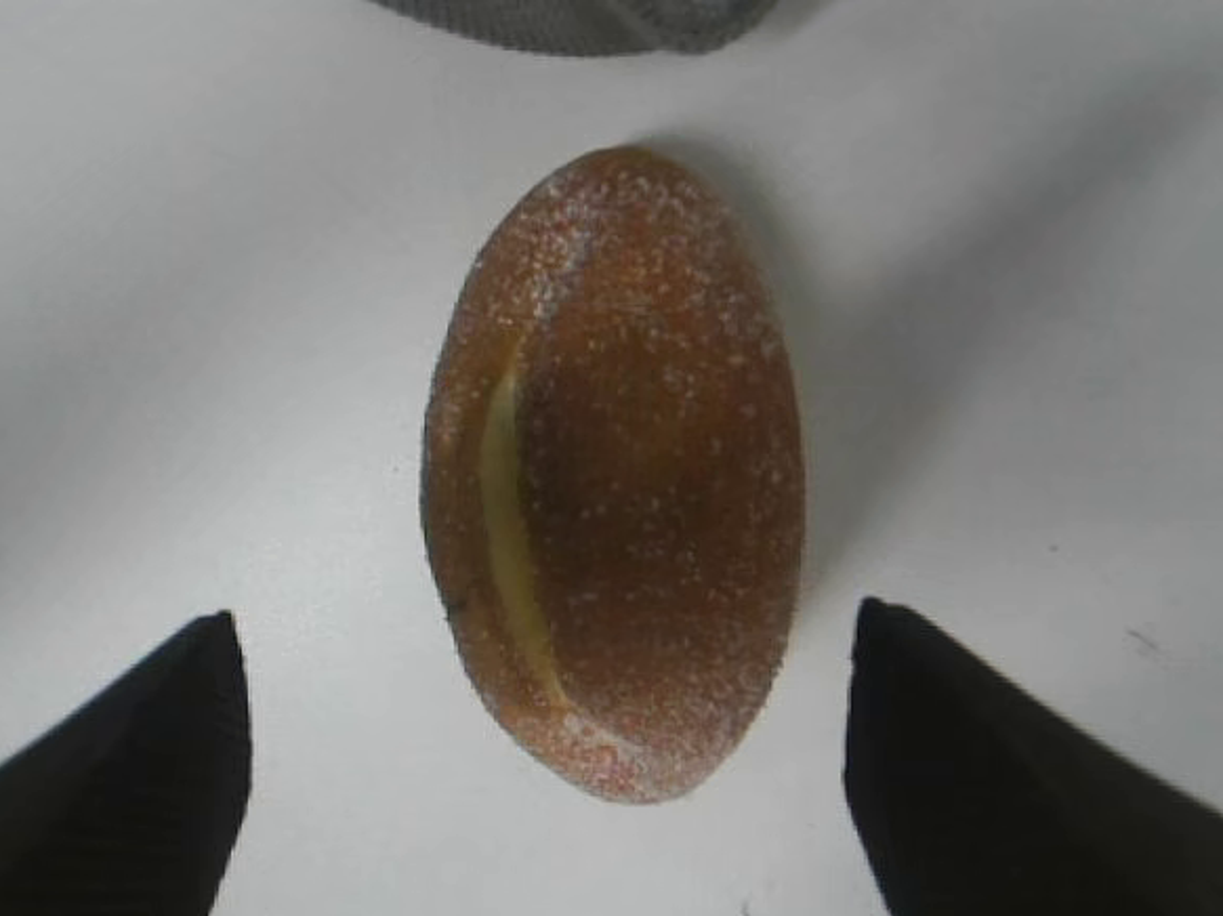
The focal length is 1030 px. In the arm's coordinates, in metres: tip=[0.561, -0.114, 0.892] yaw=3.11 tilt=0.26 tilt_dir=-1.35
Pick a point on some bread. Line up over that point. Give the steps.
Bread: pixel (614, 477)
Going straight down, the gripper lands at: (556, 594)
Error right in the picture ~ 0.009 m
Error up in the picture ~ 0.017 m
Picture right, in the arm's axes = (cos(yaw), sin(yaw)) = (cos(3.11), sin(3.11)) = (-1.000, 0.032)
Picture up, in the arm's axes = (-sin(yaw), cos(yaw)) = (-0.032, -1.000)
Move = error right * picture right + error up * picture up = 0.009 * (-1.000, 0.032) + 0.017 * (-0.032, -1.000) = (-0.010, -0.017) m
Goal = tip + move = (0.561, -0.114) + (-0.010, -0.017) = (0.551, -0.131) m
Distance to move = sqrt((-0.010)**2 + (-0.017)**2) = 0.01972 m
Lined up to begin with (within 0.02 m)? 0.01972 < 0.02, so yes
